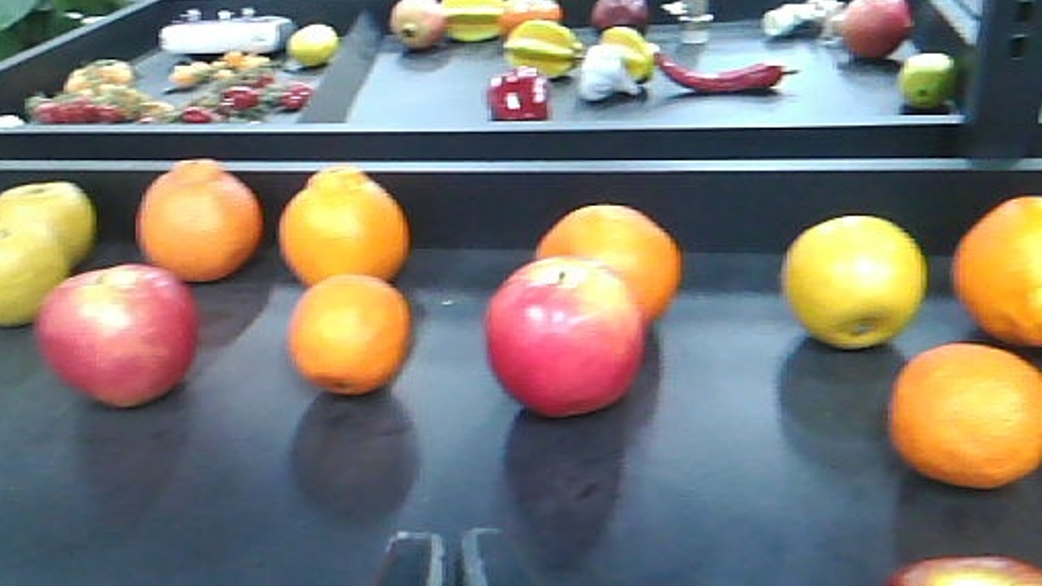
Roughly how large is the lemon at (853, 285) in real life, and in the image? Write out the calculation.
Physical size: about 8.5 cm
Edges: (853, 214), (853, 348)
Apparent size = 348 - 214 = 134 px
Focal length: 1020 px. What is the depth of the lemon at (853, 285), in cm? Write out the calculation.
Depth = focal length * physical size / apparent size = 1020 * 8.5 / 134 = 64.7 cm
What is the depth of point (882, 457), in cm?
56.7
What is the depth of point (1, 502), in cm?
59.0
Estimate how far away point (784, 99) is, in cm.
116.9
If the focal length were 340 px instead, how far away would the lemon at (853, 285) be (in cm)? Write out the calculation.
Depth = focal length * physical size / apparent size = 340 * 8.5 / 134 = 21.6 cm
